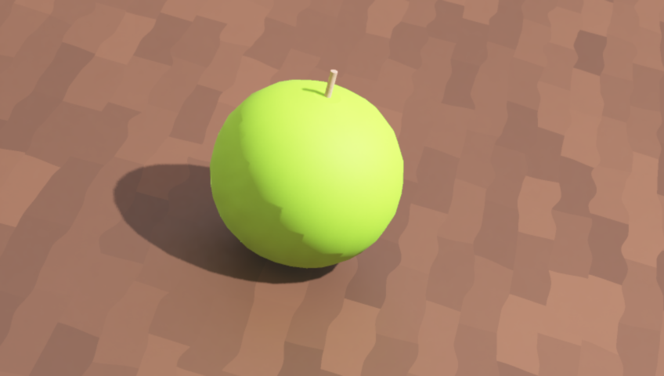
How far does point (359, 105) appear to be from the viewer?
64.6 cm

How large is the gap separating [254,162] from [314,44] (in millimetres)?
211

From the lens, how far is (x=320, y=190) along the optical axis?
2.048 feet

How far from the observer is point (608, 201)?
766 mm

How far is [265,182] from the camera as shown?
62.6cm

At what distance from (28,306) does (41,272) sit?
0.071 ft

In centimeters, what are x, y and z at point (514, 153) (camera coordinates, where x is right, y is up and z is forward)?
(7.9, 1.5, 78.4)

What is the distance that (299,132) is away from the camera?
627mm

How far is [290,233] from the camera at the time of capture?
0.631 meters

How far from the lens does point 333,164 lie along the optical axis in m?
0.625

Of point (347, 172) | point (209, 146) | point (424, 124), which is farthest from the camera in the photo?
point (424, 124)

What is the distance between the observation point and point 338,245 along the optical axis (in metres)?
0.638

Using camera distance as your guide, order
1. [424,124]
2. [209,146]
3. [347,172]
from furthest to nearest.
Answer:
[424,124] → [209,146] → [347,172]

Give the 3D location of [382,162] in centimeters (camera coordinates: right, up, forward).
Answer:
(1.8, 0.9, 63.6)

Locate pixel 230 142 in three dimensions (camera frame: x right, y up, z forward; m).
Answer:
(-0.036, 0.016, 0.638)

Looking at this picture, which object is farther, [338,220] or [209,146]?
[209,146]

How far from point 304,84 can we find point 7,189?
0.381 feet

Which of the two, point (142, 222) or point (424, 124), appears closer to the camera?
point (142, 222)

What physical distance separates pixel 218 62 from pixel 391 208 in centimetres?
17.3

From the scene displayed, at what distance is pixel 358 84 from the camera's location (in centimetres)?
80.5

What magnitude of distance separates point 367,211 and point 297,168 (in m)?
0.030

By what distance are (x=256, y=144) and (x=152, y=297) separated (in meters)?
0.064

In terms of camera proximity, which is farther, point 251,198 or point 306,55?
point 306,55
